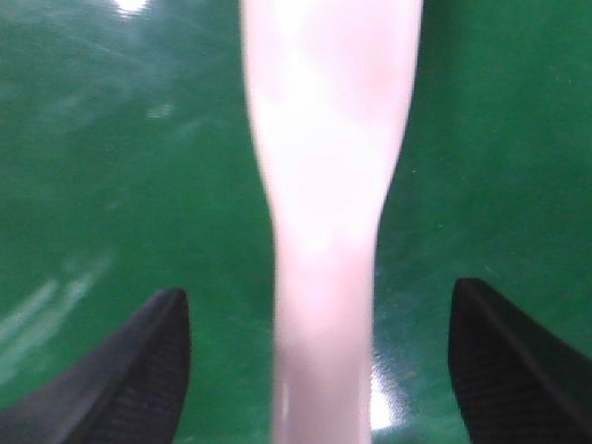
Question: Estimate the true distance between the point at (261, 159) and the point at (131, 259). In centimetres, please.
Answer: Around 9.2 cm.

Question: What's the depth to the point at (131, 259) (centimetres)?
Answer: Looks like 20.5 cm.

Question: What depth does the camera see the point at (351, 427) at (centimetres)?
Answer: That's 14.0 cm.

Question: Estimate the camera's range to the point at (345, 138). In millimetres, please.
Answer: 128 mm.

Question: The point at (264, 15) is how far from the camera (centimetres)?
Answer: Around 12.1 cm.

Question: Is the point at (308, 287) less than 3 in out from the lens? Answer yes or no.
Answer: No

